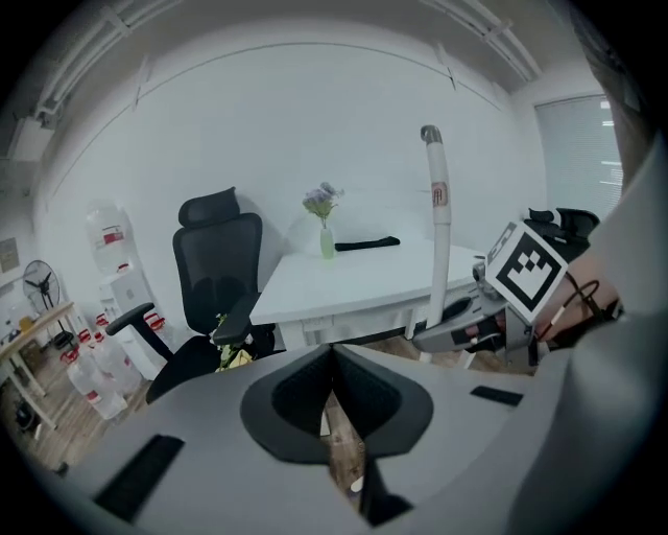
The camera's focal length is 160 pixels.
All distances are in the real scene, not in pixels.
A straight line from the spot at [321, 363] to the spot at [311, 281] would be 35.6 centimeters long.
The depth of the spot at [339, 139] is 71.1 centimeters.
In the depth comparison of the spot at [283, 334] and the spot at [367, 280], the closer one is the spot at [283, 334].
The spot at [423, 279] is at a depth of 37.3 centimeters.
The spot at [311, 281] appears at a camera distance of 44.2 centimeters.
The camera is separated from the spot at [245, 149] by 64.9 centimeters.
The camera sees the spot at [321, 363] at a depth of 9.1 centimeters.
